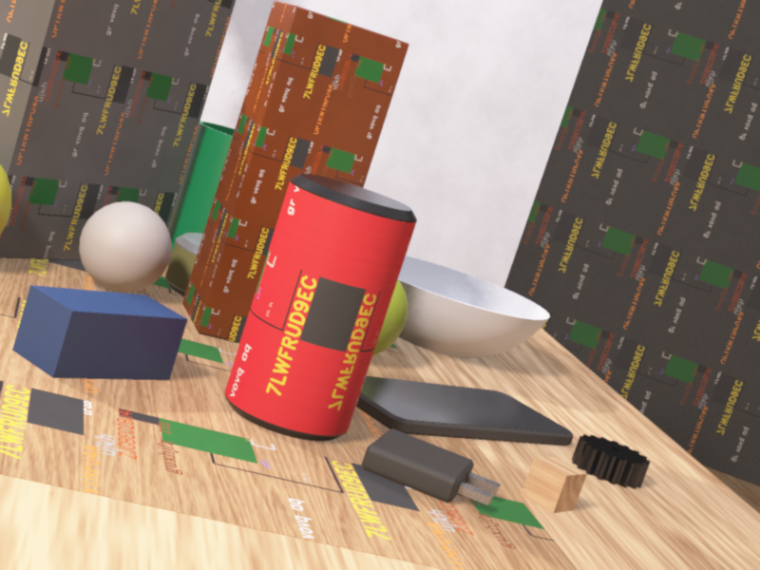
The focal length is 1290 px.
Comparing the cube near (554,484) with the spot at (9,115), the nearer to the camera is the cube near (554,484).
Measured from the camera, the plug near (426,467) is 24.0 inches away.
The segment joining the plug near (426,467) and the block near (98,334) has a length of 6.6 inches.
The ball near (125,247) sits 30.6 inches from the camera.
Measured point to point, the ball near (125,247) and the spot at (184,15) are 7.1 inches apart.
Going straight from the spot at (664,382) to the cube near (554,484) covers 129.0 inches.
Given the spot at (664,382) and the block near (98,334), the farther one from the lens is the spot at (664,382).
Out of the spot at (337,284) and the spot at (558,354), the one further from the camera is the spot at (558,354).
